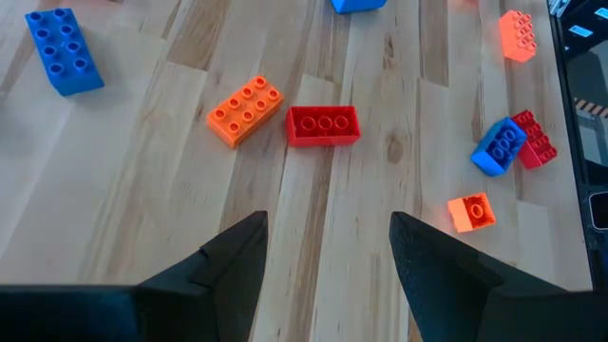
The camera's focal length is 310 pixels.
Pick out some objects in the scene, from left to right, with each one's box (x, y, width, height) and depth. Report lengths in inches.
blue toy brick: [26, 9, 78, 87]; 9.2 in
orange toy brick: [207, 76, 77, 72]; 10.3 in
red toy brick: [286, 106, 75, 41]; 11.1 in
orange toy brick: [447, 193, 49, 40]; 11.7 in
blue toy brick: [471, 118, 56, 59]; 13.0 in
orange toy brick: [499, 10, 38, 53]; 15.9 in
red toy brick: [512, 110, 46, 59]; 13.7 in

